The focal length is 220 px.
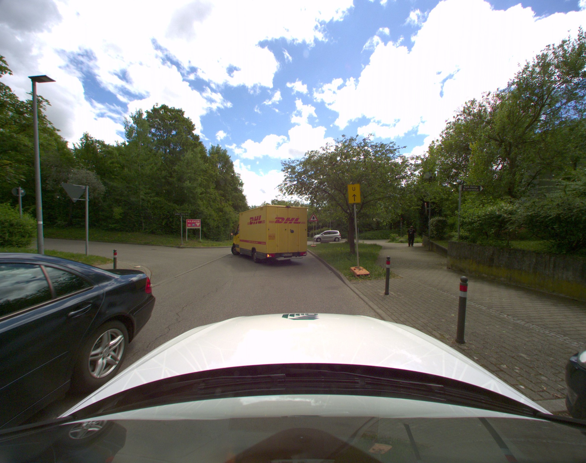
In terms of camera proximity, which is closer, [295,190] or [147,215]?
[295,190]

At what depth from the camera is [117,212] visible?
59.1 ft

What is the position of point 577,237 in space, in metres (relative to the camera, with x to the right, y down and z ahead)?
(6.30, 0.16, 4.92)

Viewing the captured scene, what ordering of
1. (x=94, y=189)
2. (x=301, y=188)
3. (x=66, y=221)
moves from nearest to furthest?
(x=301, y=188), (x=94, y=189), (x=66, y=221)

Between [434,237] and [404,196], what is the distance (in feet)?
26.6

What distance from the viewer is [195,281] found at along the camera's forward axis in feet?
22.9

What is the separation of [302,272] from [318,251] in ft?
19.7

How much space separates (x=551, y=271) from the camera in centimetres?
488

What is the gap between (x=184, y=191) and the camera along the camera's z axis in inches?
773

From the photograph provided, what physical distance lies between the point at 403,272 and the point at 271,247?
5.16m

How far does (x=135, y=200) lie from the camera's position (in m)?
17.8

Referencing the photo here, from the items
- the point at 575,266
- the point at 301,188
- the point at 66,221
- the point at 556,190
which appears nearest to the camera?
the point at 575,266

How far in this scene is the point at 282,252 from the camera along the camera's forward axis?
970cm

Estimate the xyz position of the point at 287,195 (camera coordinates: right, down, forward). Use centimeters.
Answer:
(-60, -219, 1414)

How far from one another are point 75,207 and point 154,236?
761cm

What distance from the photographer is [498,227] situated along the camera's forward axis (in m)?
6.27

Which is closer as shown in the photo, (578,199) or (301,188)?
(578,199)

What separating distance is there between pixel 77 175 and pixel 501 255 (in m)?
24.8

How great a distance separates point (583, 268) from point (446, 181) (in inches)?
492

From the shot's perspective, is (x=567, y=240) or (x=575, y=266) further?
(x=567, y=240)

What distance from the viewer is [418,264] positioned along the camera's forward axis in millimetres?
8919

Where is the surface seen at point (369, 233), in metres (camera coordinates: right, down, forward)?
(10.72, 0.45, 32.42)

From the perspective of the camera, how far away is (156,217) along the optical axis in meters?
19.5
